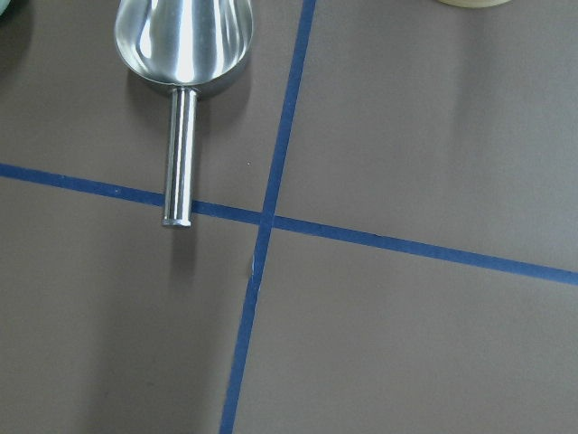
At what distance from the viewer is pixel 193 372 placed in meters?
0.316

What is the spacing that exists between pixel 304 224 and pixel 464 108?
0.161 metres

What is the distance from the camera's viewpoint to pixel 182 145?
0.908ft

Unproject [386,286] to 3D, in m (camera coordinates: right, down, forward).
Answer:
(0.076, 0.055, 0.326)

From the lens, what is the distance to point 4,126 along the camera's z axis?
323 mm

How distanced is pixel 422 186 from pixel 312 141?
94 mm

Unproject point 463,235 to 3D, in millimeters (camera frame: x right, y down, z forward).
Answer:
(138, 16, 331)

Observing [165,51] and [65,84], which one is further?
[65,84]

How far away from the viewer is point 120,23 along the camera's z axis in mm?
296

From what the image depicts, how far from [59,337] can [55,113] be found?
0.565ft

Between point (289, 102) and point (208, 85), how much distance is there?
0.072 meters

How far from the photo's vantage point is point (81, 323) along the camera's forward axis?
315 mm

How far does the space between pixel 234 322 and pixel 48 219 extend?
163mm

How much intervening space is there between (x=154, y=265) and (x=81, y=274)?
0.055 m

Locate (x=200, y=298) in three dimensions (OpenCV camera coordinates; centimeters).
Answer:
(-6.9, 6.4, 32.0)

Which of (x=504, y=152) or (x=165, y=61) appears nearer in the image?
(x=165, y=61)

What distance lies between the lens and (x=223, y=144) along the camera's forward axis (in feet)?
1.079

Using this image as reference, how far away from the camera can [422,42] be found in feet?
1.121

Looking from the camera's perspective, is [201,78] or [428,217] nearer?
[201,78]

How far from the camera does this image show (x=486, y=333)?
327mm

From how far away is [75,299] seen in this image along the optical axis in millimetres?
316
